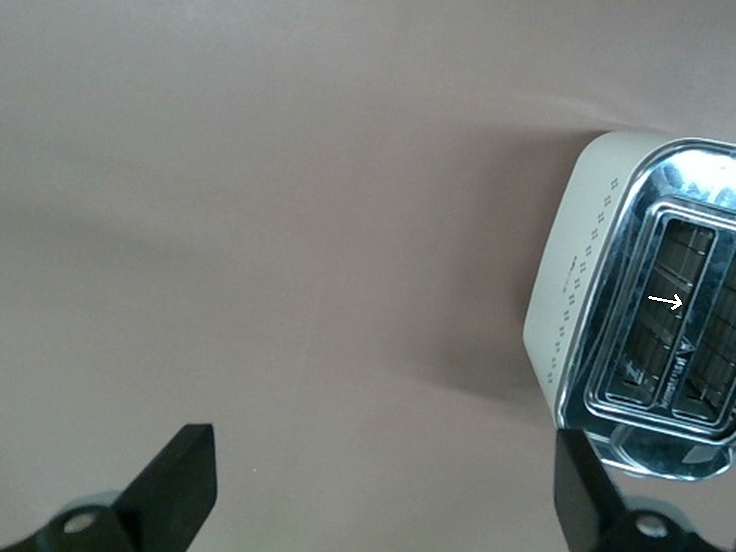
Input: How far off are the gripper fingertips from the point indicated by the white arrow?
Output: 321 mm
